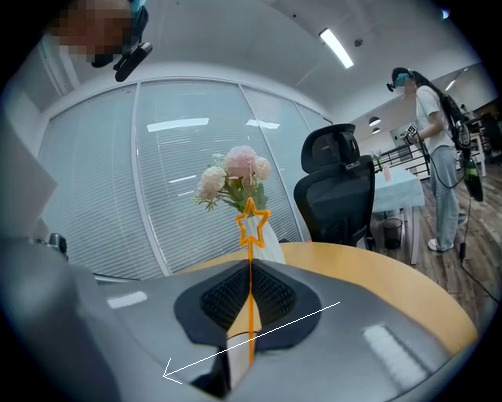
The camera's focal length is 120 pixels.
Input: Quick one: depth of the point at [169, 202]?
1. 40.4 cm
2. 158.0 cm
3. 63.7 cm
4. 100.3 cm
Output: 3. 63.7 cm
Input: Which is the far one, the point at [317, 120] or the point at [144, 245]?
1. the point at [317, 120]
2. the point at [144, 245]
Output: 1. the point at [317, 120]
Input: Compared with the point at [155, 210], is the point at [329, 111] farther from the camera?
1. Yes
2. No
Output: 1. Yes
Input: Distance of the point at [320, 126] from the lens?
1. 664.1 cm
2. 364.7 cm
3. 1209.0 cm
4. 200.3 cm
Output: 4. 200.3 cm
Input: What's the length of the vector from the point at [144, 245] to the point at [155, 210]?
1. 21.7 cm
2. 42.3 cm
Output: 1. 21.7 cm
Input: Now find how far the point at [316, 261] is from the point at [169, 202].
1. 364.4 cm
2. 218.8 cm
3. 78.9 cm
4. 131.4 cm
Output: 3. 78.9 cm
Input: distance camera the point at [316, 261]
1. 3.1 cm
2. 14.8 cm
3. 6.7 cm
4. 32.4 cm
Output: 4. 32.4 cm
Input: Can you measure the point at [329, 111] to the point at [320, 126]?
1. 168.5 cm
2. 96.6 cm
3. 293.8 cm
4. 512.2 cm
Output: 1. 168.5 cm
